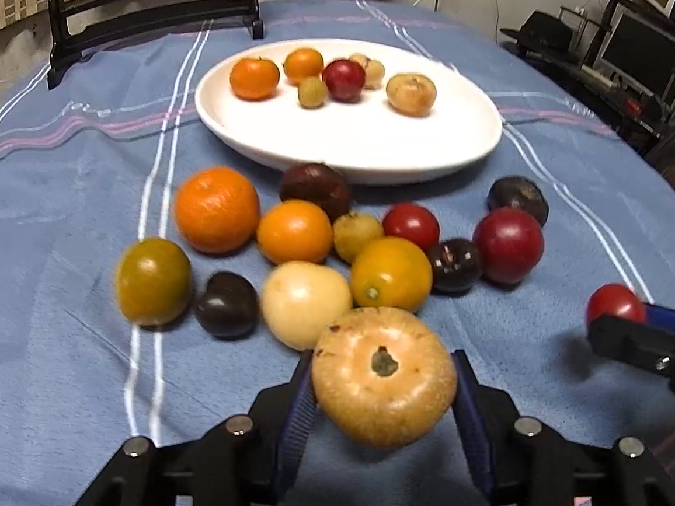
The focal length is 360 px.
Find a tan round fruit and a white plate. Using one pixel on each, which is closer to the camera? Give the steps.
Tan round fruit: at (383, 383), depth ≈ 9.8 cm
White plate: at (359, 147), depth ≈ 25.6 cm
Compare the depths: 9.8 < 25.6
Closer to the camera: tan round fruit
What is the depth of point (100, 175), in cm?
18.6
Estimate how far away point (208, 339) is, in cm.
14.7
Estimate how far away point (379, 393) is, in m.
0.096
